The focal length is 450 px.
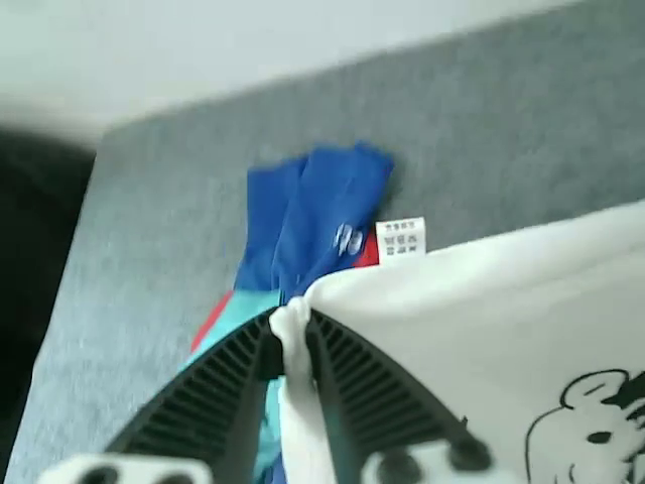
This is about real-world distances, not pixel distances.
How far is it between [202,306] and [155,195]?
164 mm

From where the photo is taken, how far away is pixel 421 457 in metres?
0.073

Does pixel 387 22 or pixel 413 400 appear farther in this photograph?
pixel 387 22

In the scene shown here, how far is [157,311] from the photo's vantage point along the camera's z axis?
1.522 feet

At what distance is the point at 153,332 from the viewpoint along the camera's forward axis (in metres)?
0.456

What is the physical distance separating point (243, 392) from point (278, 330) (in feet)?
0.091

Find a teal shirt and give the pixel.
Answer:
[240,316]

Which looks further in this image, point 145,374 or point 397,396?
point 145,374

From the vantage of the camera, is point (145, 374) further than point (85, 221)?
No

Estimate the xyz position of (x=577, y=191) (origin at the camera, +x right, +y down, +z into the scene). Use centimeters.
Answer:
(20.2, -4.1, 35.9)

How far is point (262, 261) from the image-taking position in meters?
0.415

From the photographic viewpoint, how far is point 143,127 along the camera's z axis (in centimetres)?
58.8

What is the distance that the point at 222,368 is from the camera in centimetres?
10.4

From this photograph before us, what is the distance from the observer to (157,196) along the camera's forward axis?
53.0 cm

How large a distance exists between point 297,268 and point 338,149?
11.9 cm

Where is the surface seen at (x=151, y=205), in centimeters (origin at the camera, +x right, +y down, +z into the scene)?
(-19.6, -4.4, 52.7)

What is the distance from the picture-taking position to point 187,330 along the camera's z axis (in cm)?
44.2

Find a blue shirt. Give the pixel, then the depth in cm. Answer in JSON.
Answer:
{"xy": [323, 202], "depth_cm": 41.0}

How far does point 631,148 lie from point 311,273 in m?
0.269

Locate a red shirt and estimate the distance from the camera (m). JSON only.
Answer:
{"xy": [214, 321], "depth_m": 0.407}
